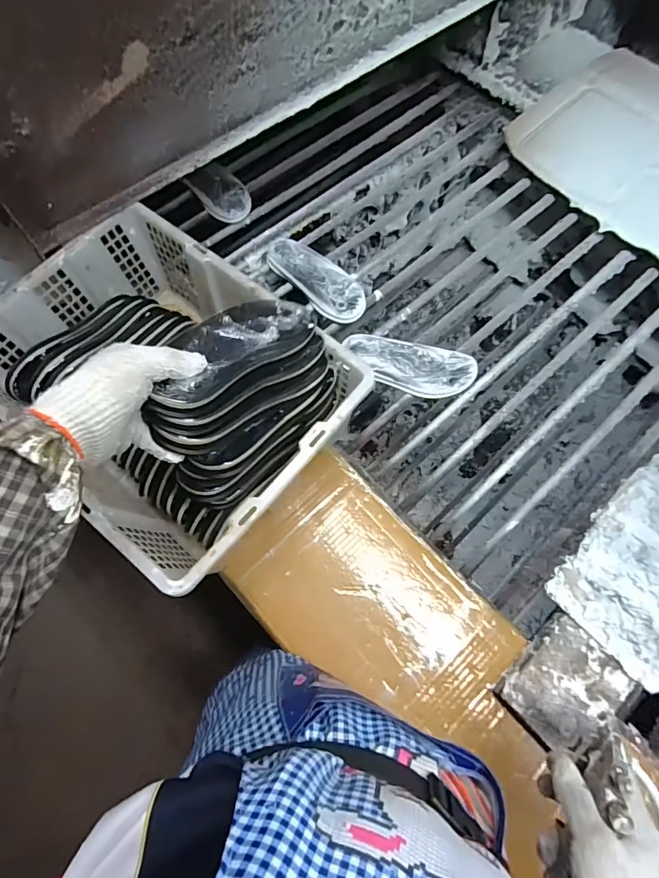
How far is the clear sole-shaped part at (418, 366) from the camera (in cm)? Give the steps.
Edge pixels: (342, 344), (477, 371)
Real size ≈ 24.3 cm
Size in the image = √((477 − 342)² + (371 − 344)²) = 138 px
Focal length ≈ 450 px
Distance from the camera = focal length × real size / size in the image = 450 × 24.3 / 138 = 79.2 cm
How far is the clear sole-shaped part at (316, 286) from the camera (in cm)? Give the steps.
Edge pixels: (275, 241), (359, 318)
Real size ≈ 22.0 cm
Size in the image = √((359 − 275)² + (318 − 241)²) = 114 px
Distance from the camera = focal length × real size / size in the image = 450 × 22.0 / 114 = 86.8 cm
